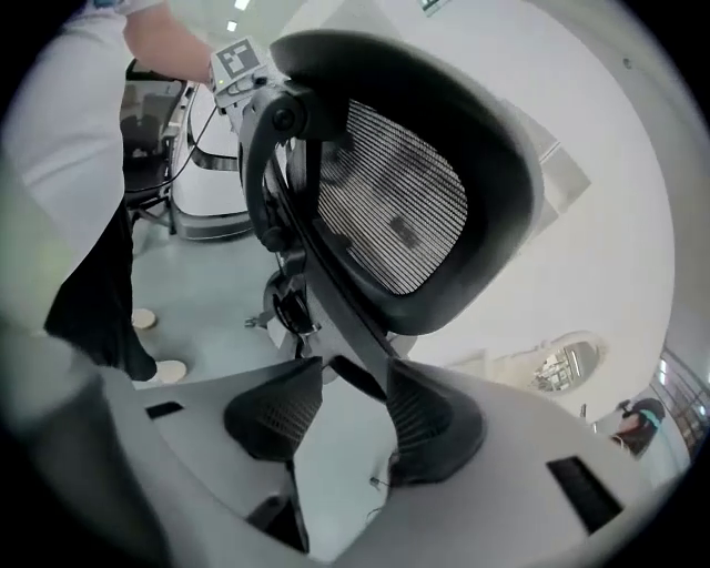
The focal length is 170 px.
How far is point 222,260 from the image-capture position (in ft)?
3.20

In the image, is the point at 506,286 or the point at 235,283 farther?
the point at 235,283

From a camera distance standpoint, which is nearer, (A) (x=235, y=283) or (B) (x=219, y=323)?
(B) (x=219, y=323)

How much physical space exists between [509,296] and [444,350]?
0.59 m

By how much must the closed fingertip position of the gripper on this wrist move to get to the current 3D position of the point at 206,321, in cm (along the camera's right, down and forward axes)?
(-80.0, 17.0, 62.3)

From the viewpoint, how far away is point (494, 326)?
0.92 metres

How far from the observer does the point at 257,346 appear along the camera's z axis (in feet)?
2.75

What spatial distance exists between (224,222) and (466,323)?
1791mm

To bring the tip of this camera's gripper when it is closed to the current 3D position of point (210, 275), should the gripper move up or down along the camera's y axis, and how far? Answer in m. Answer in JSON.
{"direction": "up", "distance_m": 0.083}

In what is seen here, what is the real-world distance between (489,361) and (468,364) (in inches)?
6.42

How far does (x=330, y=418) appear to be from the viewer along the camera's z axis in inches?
31.85

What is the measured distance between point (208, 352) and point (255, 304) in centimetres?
40.0

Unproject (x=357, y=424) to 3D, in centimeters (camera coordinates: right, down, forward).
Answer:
(2.1, 91.7, 87.4)

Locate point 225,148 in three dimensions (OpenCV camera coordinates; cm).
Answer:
(-67.7, -69.7, 61.2)

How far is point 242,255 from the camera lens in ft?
3.59

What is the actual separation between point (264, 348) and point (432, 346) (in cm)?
113.2

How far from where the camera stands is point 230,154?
0.66m

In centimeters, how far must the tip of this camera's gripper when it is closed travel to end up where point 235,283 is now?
114.4

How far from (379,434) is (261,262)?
4.932 ft

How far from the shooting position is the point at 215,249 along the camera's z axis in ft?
3.22

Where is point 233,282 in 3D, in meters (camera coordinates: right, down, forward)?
(-0.784, 0.013, 0.951)

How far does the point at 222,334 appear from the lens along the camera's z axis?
2.452ft

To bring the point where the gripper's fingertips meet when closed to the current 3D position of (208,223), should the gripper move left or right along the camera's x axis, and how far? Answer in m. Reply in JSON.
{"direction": "left", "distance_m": 0.949}

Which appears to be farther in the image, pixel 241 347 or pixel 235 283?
pixel 235 283

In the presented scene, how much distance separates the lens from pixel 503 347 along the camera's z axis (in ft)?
3.06
